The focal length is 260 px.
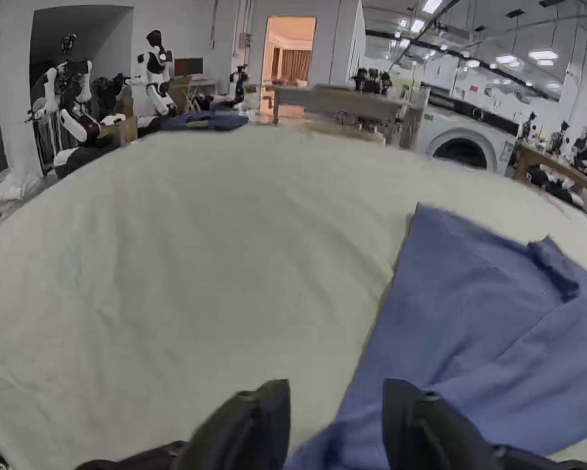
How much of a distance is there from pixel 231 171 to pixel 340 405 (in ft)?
1.48

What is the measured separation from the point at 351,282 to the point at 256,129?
2.622ft

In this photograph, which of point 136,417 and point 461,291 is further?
point 461,291

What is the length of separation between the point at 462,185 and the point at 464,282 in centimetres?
46.9

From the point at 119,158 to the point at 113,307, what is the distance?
561mm

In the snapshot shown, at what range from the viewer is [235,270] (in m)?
0.26

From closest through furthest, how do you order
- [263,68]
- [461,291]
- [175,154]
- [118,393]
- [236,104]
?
[118,393] → [461,291] → [175,154] → [236,104] → [263,68]

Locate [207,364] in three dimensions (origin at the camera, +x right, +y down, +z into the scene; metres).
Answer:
(-0.068, 0.094, 0.175)

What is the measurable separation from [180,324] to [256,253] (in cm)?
11.5

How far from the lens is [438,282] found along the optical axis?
0.26 m

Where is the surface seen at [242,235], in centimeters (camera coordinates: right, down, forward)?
(-6.3, 0.0, 31.8)

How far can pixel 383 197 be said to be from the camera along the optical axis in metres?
0.45

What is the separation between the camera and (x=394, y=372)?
168 millimetres

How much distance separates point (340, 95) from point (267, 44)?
5.46 meters

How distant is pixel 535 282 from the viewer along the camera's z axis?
25.7 cm

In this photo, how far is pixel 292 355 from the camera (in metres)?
0.18

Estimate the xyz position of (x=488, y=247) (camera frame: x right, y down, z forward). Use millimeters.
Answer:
(292, 10, 318)

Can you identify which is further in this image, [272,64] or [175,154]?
[272,64]

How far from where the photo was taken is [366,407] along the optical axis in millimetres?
147

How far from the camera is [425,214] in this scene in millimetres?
364

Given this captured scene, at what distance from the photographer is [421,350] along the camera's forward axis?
0.18m

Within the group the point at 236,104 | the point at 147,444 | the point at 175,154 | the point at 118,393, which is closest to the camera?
the point at 147,444
